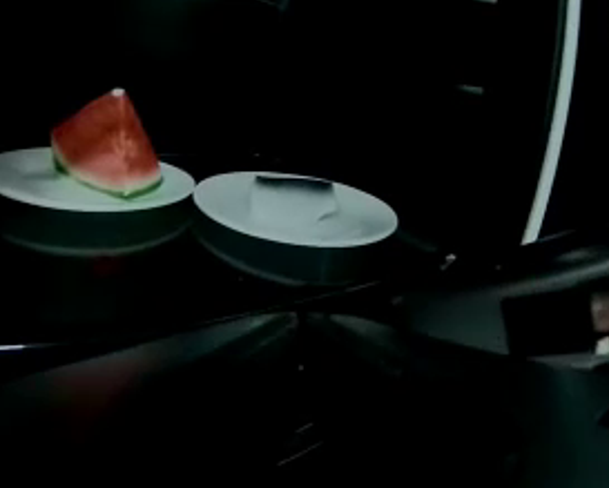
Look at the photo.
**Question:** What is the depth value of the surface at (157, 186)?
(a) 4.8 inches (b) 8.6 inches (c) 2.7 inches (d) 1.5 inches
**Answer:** (b) 8.6 inches

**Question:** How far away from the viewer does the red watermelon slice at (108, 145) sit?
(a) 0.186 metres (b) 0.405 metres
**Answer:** (a) 0.186 metres

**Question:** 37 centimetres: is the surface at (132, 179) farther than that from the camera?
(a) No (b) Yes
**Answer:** (a) No

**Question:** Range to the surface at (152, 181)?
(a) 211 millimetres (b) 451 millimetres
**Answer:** (a) 211 millimetres

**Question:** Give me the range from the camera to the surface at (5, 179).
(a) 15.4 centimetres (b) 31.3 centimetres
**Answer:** (a) 15.4 centimetres

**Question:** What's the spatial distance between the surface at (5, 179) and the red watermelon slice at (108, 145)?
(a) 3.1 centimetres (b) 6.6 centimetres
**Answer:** (b) 6.6 centimetres

